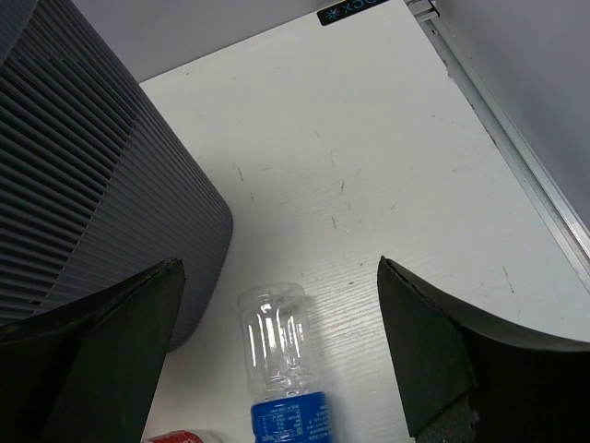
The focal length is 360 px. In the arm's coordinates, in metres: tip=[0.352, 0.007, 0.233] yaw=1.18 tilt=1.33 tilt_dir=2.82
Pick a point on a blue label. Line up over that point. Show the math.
Blue label: pixel (293, 419)
Spot straight below the gripper: (348, 338)
Gap right in the image ≈ -0.037 m
Gap up in the image ≈ -0.066 m
Image right, in the arm's axes = (cos(yaw), sin(yaw)) = (cos(1.18), sin(1.18)) = (0.381, 0.925)
Image up, in the arm's axes = (-sin(yaw), cos(yaw)) = (-0.925, 0.381)
Move = gap right · image right + gap up · image up = -0.037 · (0.381, 0.925) + (-0.066) · (-0.925, 0.381) = (0.047, -0.059) m
Target = tip + move = (0.352, 0.007) + (0.047, -0.059) = (0.399, -0.052) m
Length of the move = √(0.047² + (-0.059)²) = 0.075 m
Lined up already (within 0.02 m)? 0.075 ≥ 0.02, so no
